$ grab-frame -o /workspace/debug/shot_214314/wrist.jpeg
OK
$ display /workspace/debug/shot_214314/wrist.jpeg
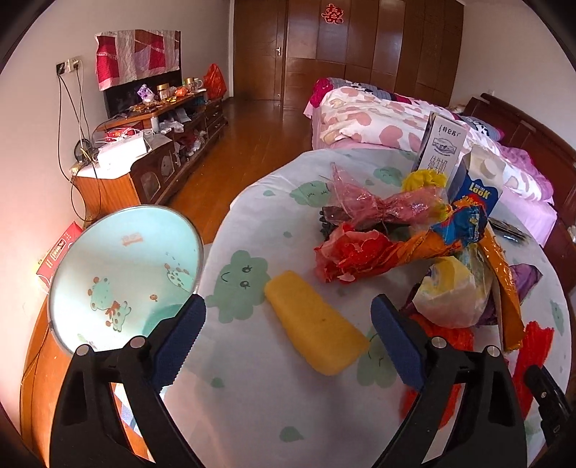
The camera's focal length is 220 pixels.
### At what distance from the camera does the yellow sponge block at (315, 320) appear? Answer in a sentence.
The image puts the yellow sponge block at (315, 320) at a depth of 5.0 inches.

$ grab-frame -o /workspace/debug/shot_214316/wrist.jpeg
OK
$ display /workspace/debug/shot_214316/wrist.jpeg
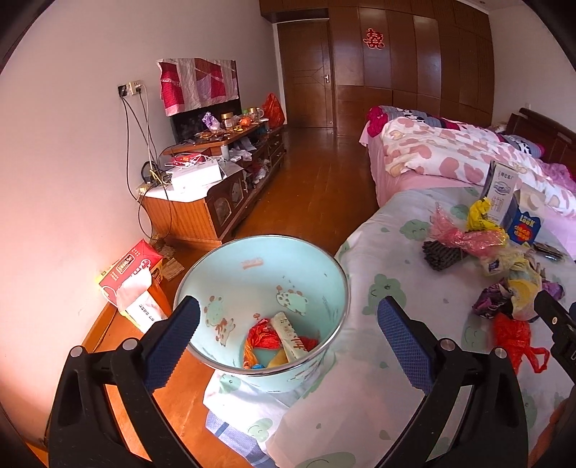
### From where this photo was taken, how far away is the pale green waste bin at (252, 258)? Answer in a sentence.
The camera sees the pale green waste bin at (252, 258) at a depth of 14.5 inches.

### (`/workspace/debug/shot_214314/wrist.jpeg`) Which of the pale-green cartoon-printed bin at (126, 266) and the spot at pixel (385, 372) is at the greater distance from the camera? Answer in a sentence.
Out of the pale-green cartoon-printed bin at (126, 266) and the spot at pixel (385, 372), the one further from the camera is the pale-green cartoon-printed bin at (126, 266).

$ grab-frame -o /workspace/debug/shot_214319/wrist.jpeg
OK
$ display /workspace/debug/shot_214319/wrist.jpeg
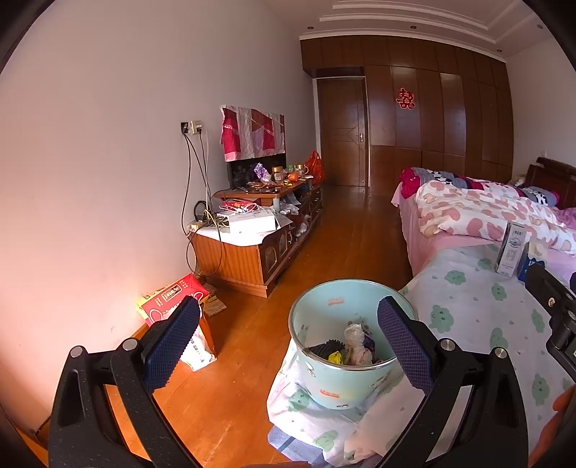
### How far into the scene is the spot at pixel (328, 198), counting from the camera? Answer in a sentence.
The camera sees the spot at pixel (328, 198) at a depth of 127.0 inches.

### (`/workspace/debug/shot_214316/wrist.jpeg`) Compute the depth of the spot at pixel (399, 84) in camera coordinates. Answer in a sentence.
The spot at pixel (399, 84) lies at roughly 91.7 inches from the camera.

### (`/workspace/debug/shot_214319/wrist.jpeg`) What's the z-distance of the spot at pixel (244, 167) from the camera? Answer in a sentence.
The scene depth at the spot at pixel (244, 167) is 60.2 inches.

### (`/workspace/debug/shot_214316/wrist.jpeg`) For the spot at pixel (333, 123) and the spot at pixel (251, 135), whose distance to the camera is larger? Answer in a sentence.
Between the spot at pixel (251, 135) and the spot at pixel (333, 123), the one that lies farther from the camera is the spot at pixel (333, 123).

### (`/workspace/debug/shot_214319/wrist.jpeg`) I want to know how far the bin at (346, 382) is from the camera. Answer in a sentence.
Relative to the camera, the bin at (346, 382) sits at a depth of 10.9 inches.

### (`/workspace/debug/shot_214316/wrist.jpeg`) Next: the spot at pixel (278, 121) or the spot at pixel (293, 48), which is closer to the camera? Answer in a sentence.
Between the spot at pixel (278, 121) and the spot at pixel (293, 48), the lens is nearest to the spot at pixel (278, 121).

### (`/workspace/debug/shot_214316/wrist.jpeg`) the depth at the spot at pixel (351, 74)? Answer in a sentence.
The spot at pixel (351, 74) sits 98.0 inches from the camera.

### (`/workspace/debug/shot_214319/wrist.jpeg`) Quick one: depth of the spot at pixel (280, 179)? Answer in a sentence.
The z-distance from the camera to the spot at pixel (280, 179) is 64.6 inches.

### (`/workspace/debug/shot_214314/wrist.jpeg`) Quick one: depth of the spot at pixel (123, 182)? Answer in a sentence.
The image puts the spot at pixel (123, 182) at a depth of 31.6 inches.

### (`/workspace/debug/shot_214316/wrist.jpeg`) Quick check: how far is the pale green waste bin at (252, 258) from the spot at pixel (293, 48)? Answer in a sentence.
distance from the pale green waste bin at (252, 258) to the spot at pixel (293, 48) is roughly 157.9 inches

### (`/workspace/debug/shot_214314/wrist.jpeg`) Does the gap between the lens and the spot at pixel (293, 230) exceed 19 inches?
no

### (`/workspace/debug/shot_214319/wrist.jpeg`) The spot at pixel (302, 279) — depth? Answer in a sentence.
The spot at pixel (302, 279) appears at a camera distance of 57.3 inches.

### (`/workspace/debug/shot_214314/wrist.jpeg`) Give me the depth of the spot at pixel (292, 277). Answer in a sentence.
The image puts the spot at pixel (292, 277) at a depth of 6.4 inches.

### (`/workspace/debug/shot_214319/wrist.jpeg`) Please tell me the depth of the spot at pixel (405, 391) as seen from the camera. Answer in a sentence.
The spot at pixel (405, 391) is at a depth of 8.9 inches.

